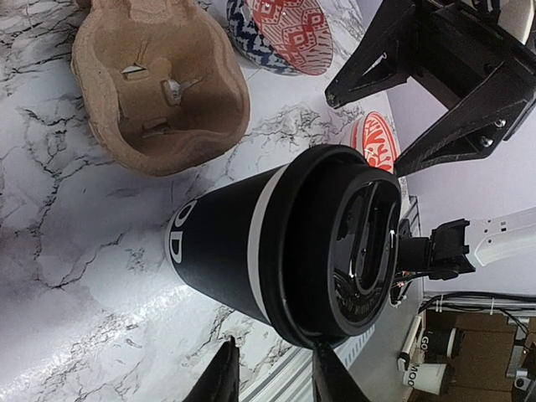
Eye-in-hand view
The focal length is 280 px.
For the jaws to point directly at the cup seen at (251, 243), the camera frame direction is up.
The lateral shift required before the jaws line up with the cup seen at (251, 243) is 0.9 cm to the left.
The z-distance from the camera to the cup seen at (251, 243) is 9.9 cm.
